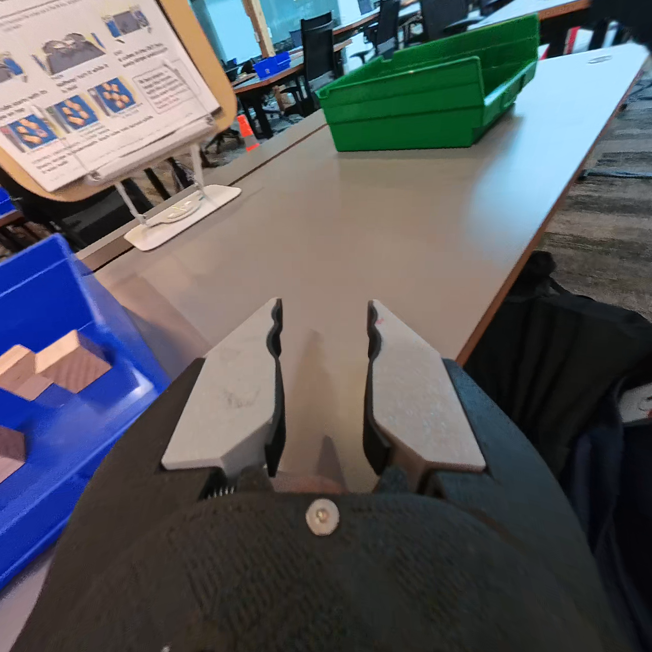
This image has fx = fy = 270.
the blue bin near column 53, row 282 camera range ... 327 mm
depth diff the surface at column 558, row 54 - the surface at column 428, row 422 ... 1230 mm
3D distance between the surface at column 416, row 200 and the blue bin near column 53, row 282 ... 455 mm
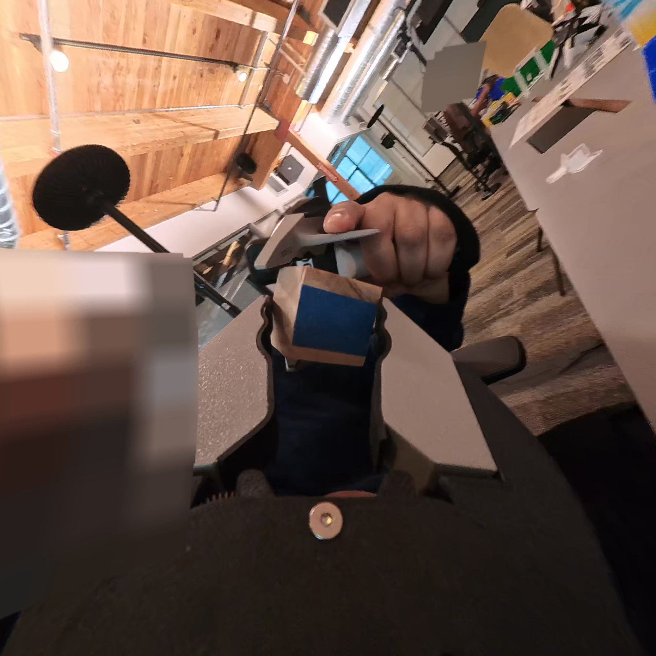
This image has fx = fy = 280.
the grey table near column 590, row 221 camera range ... 331 mm
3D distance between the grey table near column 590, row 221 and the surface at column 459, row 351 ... 226 mm
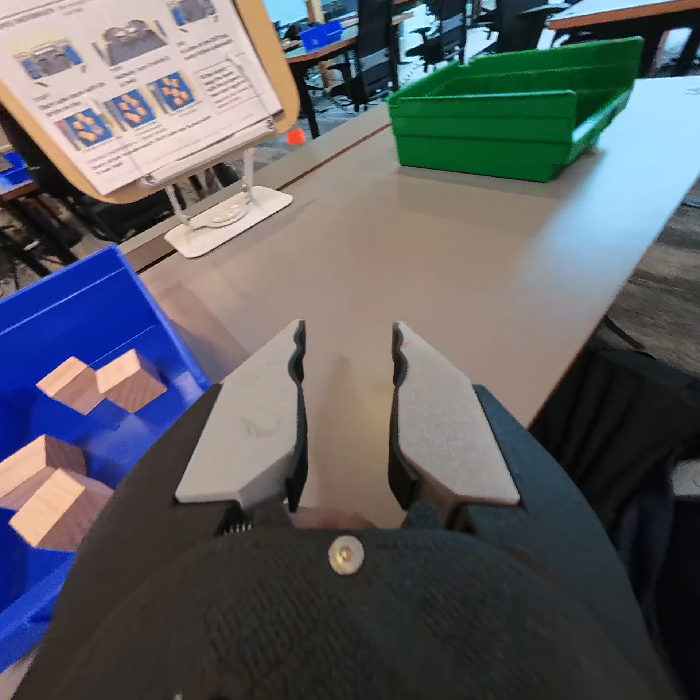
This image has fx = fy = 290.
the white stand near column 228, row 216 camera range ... 543 mm
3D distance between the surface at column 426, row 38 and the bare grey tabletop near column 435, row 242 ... 4057 mm
